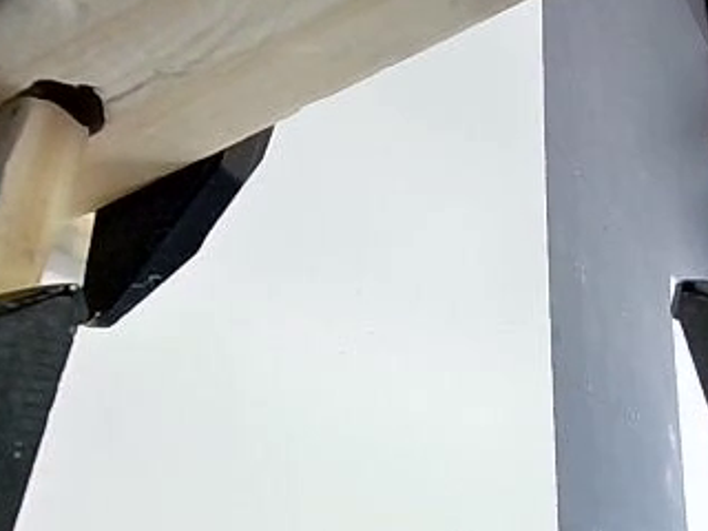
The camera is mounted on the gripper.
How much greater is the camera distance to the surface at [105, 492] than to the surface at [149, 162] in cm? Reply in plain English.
The difference in camera distance, the surface at [105, 492] minus the surface at [149, 162], is 11.0 cm.
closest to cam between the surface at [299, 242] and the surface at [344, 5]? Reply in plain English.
Between the surface at [299, 242] and the surface at [344, 5], the lens is nearest to the surface at [344, 5].
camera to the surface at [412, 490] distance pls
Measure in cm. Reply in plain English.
The surface at [412, 490] is at a depth of 34.9 cm.
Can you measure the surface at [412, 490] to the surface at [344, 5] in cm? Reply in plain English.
The distance of the surface at [412, 490] from the surface at [344, 5] is about 30.2 cm.
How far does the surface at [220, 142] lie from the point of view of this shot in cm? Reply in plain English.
The distance between the lens and the surface at [220, 142] is 11.4 cm.
